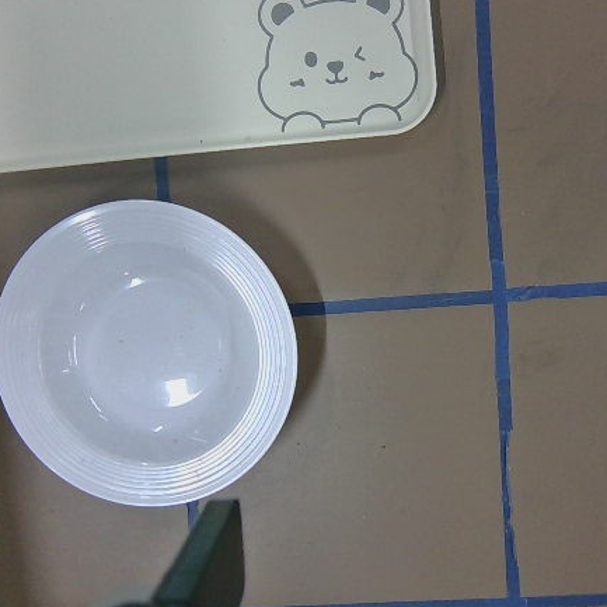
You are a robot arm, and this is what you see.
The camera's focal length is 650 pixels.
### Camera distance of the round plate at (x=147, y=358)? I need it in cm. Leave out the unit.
49.5

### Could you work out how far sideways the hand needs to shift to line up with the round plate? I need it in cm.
left 19.6

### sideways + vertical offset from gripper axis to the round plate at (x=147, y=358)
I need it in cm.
left 19.6, down 4.3

